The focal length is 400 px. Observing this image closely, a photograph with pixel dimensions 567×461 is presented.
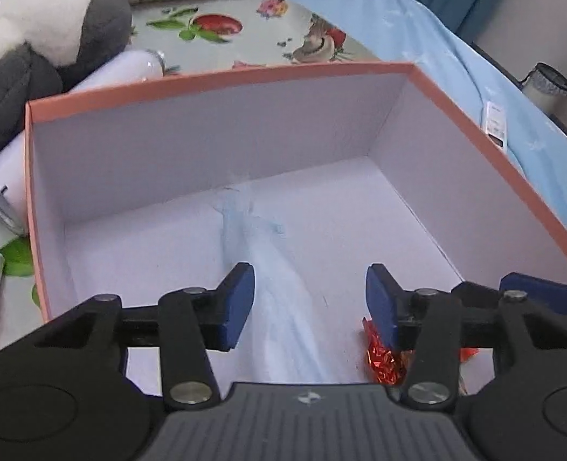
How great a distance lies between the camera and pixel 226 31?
1.568ft

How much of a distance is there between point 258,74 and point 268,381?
20.0 cm

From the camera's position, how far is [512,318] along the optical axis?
81 mm

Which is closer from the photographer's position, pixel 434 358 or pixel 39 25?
pixel 434 358

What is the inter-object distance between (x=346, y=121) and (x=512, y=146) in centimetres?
31.6

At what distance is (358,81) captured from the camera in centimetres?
29.5

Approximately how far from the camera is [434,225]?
1.142 feet

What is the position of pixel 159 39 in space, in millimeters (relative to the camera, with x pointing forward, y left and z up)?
(432, 154, 225)

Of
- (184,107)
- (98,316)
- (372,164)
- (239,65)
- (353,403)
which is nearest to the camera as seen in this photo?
(353,403)

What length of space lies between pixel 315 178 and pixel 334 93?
0.088 metres

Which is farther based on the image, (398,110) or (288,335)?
(398,110)

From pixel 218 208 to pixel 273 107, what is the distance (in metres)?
0.092

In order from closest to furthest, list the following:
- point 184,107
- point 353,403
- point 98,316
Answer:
point 353,403 < point 98,316 < point 184,107

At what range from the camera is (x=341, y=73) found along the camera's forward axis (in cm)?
28.1

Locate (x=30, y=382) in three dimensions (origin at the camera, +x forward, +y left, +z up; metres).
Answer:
(0.058, 0.045, -0.028)

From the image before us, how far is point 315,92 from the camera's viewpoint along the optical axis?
0.283m

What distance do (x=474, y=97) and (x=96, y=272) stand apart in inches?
22.10

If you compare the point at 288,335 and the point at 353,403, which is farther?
the point at 288,335

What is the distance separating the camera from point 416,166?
13.61 inches

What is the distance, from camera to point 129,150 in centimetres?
24.1

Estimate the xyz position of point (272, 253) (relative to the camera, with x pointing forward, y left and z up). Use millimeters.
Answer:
(308, 8, -17)

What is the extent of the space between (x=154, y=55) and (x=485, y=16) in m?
2.137

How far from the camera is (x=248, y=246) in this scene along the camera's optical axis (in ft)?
1.004
